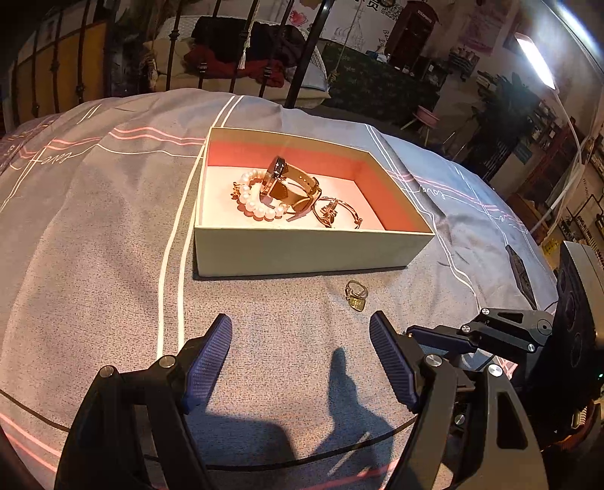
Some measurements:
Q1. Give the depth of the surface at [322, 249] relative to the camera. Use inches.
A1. Approx. 6.3 inches.

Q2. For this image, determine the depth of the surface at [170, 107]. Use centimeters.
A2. Approx. 27.6 centimeters.

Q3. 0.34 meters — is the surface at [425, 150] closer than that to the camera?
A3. Nope.

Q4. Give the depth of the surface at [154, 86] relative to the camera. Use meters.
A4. Approx. 0.777 meters.

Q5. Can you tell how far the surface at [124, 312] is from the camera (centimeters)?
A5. Approx. 11.1 centimeters.

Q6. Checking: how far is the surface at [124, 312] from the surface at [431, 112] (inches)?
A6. Approx. 140.5 inches.

